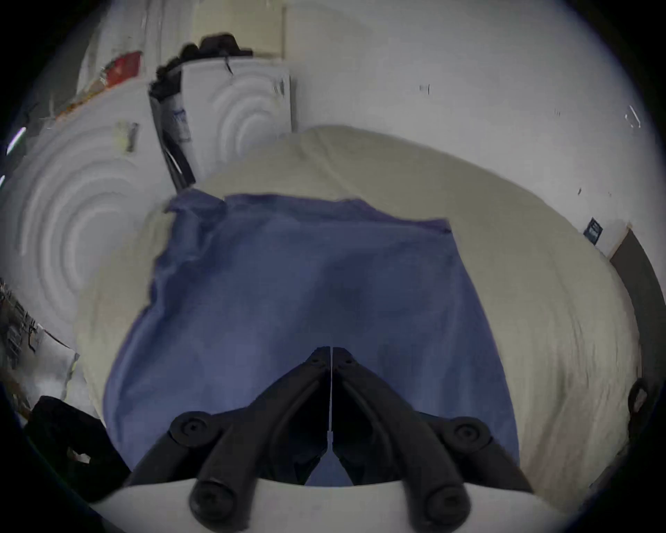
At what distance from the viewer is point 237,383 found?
132 mm

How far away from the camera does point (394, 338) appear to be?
0.520 feet

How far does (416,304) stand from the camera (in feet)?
0.584

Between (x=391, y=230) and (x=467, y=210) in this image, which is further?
(x=467, y=210)

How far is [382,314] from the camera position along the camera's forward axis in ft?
0.565

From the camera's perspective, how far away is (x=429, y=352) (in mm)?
150

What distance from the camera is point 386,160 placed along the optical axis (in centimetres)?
44.5

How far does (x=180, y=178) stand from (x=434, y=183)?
70.0cm

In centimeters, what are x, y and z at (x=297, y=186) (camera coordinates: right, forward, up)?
(-6.2, 31.9, 14.0)

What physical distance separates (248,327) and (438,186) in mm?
434

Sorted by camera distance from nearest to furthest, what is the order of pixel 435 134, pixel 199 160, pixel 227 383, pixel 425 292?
pixel 227 383
pixel 425 292
pixel 199 160
pixel 435 134

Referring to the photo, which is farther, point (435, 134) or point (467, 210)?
point (435, 134)

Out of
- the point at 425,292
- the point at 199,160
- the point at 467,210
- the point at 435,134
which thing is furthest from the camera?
the point at 435,134

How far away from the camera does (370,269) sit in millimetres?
200

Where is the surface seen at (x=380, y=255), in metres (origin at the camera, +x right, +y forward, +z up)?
(0.051, 0.211, 0.013)

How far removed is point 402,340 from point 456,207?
0.953 ft

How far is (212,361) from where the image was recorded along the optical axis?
141mm

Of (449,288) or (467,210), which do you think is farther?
(467,210)

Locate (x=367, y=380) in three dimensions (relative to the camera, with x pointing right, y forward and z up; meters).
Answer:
(0.015, 0.075, -0.049)

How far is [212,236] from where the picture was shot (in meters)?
0.214

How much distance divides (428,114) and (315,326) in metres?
0.952

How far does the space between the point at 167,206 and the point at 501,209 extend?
697 millimetres

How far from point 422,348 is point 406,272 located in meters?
0.080
